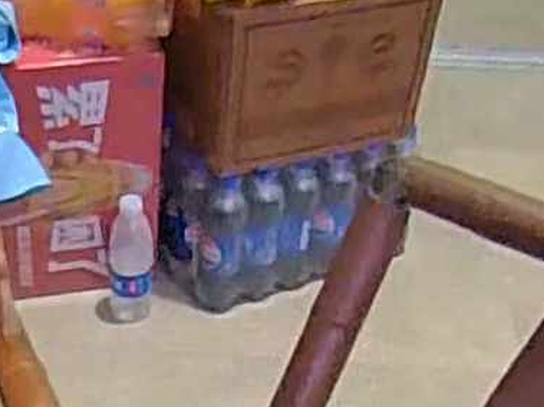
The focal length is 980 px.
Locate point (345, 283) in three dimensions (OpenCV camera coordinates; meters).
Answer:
(0.044, 0.049, 0.604)

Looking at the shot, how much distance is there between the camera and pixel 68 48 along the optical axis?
1.240 meters

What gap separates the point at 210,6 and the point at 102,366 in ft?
1.729

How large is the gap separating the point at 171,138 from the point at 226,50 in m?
0.166

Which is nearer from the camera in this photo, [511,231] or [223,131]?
[511,231]

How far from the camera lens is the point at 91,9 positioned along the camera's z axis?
1232mm

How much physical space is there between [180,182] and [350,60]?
293 millimetres

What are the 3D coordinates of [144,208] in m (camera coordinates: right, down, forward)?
(-0.185, 0.007, 1.410)

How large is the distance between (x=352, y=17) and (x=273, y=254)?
14.31 inches

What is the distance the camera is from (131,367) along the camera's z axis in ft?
4.534

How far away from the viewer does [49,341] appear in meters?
1.396

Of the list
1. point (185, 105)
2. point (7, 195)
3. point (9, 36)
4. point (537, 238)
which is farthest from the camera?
point (185, 105)

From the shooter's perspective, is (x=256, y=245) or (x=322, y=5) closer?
(x=322, y=5)

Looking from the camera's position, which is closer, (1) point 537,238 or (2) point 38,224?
(1) point 537,238

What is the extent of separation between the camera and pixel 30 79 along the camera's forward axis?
123.2cm

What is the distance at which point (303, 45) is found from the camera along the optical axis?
1.285m

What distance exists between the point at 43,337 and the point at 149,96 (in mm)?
396

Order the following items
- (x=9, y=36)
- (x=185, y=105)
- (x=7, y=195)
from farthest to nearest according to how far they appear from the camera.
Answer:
(x=185, y=105) → (x=9, y=36) → (x=7, y=195)

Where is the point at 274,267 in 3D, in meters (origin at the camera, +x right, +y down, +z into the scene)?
(0.003, 0.094, 1.450)

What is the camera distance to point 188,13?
4.077ft

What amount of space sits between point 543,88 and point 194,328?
101.8 centimetres

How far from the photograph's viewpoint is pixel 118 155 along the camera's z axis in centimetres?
133.9

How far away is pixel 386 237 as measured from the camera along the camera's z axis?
0.600m
